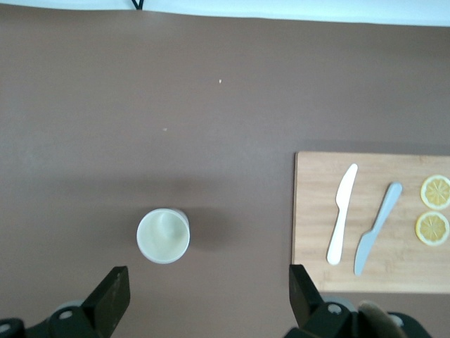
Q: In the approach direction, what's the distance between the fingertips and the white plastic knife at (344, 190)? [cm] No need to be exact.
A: 30 cm
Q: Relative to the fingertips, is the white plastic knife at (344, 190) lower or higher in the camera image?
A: higher
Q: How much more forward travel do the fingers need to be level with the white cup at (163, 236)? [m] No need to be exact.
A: 0.29 m
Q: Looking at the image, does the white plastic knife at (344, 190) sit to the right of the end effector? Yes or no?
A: yes
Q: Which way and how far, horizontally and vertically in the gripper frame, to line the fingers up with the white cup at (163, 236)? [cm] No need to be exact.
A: 9 cm left; 9 cm down
